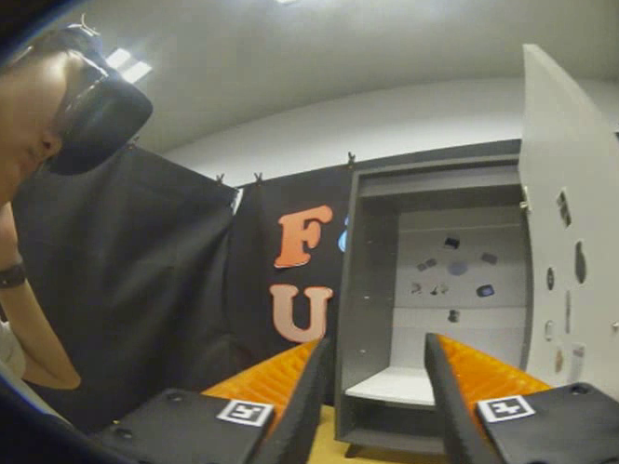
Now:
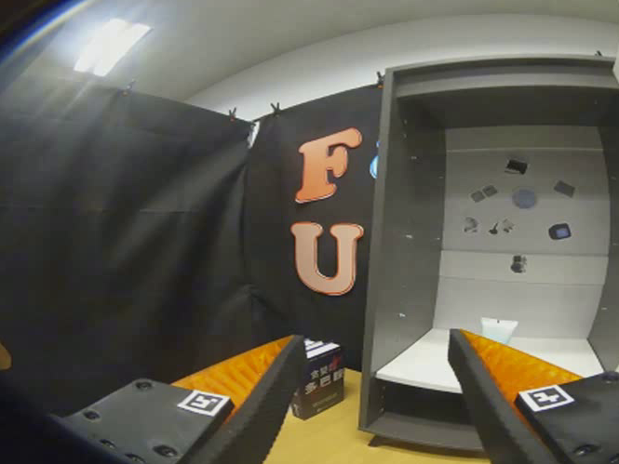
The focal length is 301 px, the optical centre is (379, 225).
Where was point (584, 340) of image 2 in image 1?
hidden
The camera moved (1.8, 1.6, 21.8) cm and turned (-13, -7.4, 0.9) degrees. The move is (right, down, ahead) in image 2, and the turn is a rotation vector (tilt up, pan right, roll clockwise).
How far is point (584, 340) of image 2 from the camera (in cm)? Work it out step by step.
In image 1: hidden, so can't triangulate
Estimated depth ≈ 56.4 cm
